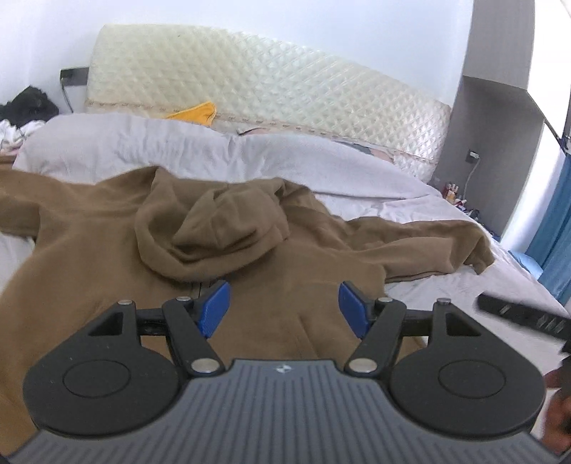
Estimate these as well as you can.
Which is nearest the camera out of the large brown hoodie at <107, 236> and the quilted cream headboard at <268, 86>? Answer: Pretty sure it's the large brown hoodie.
Is the grey duvet at <250, 161> out past 100 centimeters from the camera? (yes/no) Answer: No
please estimate depth for the yellow cloth at <196, 112>
[centimetres] Answer: Approximately 89.2 centimeters.
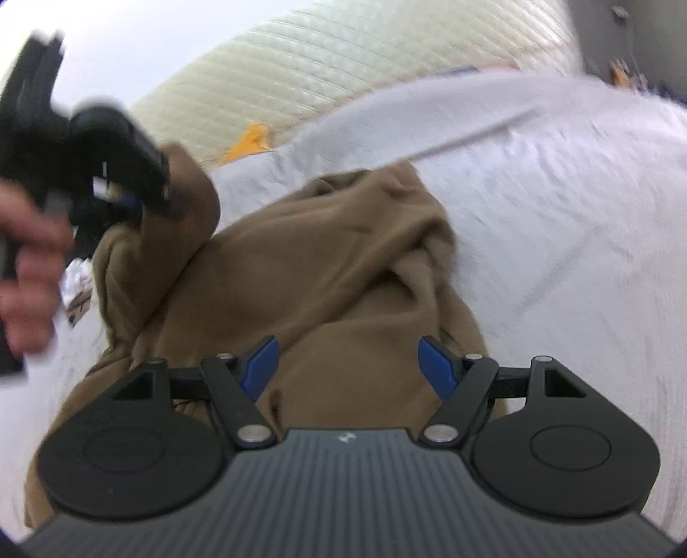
Which is nearest the camera out of the spot at <195, 65> and the spot at <183, 289>? Answer: Pretty sure it's the spot at <183, 289>.
Is the garment at <335, 266> out past 80 centimeters from the camera? (yes/no) Answer: No
please estimate depth for the spot at <243, 242>
[centimetres] Answer: Approximately 34.0 centimeters.
